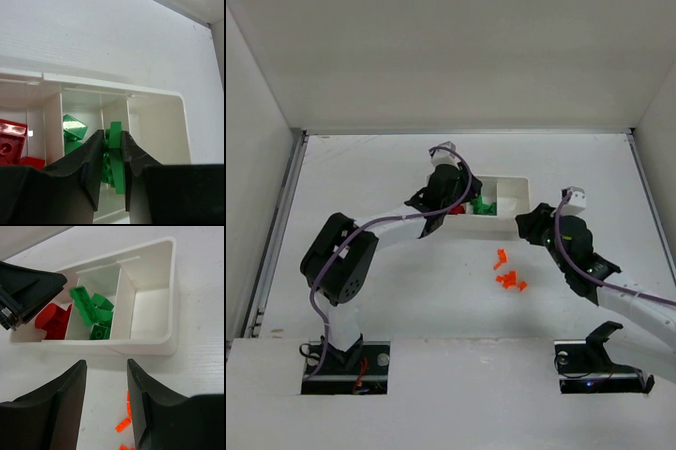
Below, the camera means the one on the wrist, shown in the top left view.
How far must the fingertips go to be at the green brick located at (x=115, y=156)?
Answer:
around 2.1 centimeters
